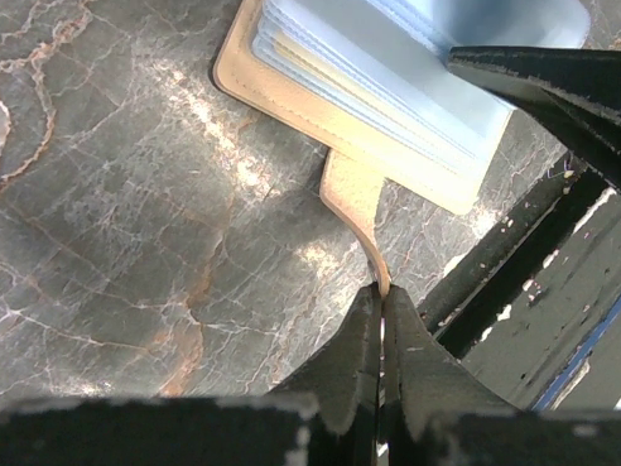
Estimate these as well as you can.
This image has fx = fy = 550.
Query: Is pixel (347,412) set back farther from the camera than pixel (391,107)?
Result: no
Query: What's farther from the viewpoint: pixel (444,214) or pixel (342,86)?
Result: The more distant is pixel (444,214).
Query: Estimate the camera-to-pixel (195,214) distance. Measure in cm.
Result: That's 15.5 centimetres.
